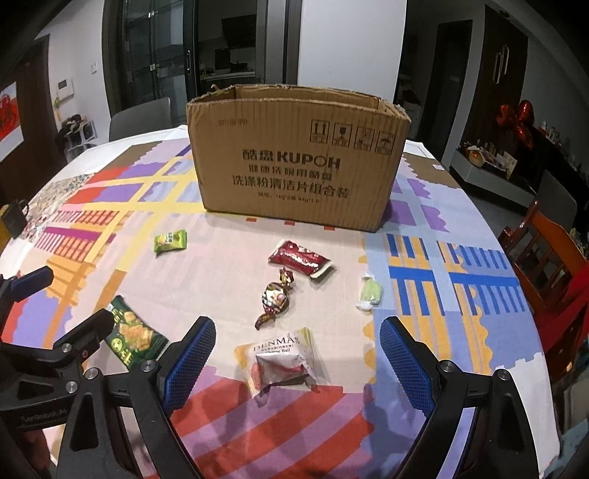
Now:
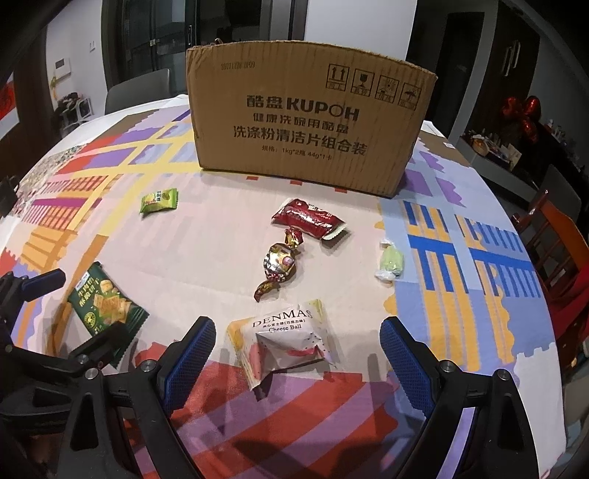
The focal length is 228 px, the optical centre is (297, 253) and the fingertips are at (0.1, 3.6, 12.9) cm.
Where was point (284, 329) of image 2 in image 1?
[277, 352]
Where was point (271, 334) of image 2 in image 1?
[267, 356]
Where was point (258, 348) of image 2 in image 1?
[257, 366]
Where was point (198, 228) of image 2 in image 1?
[206, 267]
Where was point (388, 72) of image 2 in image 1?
[364, 123]
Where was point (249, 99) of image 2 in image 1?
[244, 153]
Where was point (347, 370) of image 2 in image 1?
[330, 384]
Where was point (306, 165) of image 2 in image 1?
[297, 208]
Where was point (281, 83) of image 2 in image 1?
[271, 138]
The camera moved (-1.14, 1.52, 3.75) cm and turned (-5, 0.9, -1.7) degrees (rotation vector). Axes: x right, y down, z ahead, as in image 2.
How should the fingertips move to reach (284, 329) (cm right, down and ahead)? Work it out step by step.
In image 1: (277, 352)
Lens distortion: too large to triangulate
Depth by eye ≈ 11.5 cm
Right of the camera ≈ -0.7 cm
Down from the camera ≈ 4.0 cm
From the fingertips = (right, down, depth) - fingertips = (-0.7, 4.0, 11.5) - (0.1, 3.6, 12.9) = (-0.8, 0.4, -1.4) cm
Is that point where the fingertips would close? yes
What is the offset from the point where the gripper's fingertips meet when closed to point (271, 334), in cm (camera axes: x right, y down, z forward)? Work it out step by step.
In image 1: (267, 356)
Lens distortion: small
Without the rotation = (267, 356) rotated by (5, -0.9, 1.7) degrees = (262, 332)
Disparity in x = 262 - 271 = -9 px, too small to triangulate
Depth by eye ≈ 11.4 cm
Right of the camera ≈ -1.4 cm
Down from the camera ≈ 4.2 cm
From the fingertips = (right, down, depth) - fingertips = (-1.4, 4.2, 11.4) - (0.1, 3.6, 12.9) = (-1.5, 0.6, -1.5) cm
Is that point where the fingertips would close? yes
